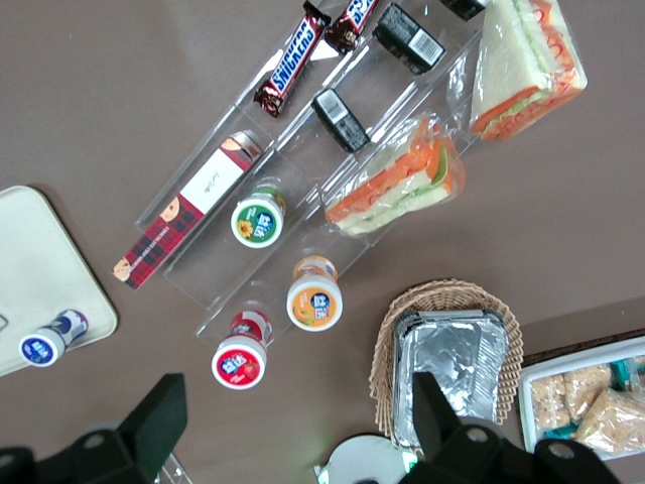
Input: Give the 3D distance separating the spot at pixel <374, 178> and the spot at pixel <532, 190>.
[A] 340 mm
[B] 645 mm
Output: [A]
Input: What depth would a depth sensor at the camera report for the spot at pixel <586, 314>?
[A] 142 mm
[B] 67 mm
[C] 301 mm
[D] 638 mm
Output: [D]
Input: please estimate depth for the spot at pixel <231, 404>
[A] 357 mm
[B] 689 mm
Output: [B]
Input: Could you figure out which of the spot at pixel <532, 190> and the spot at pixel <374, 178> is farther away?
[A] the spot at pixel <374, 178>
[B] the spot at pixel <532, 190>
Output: [B]
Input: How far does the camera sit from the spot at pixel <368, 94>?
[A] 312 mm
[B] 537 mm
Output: [B]
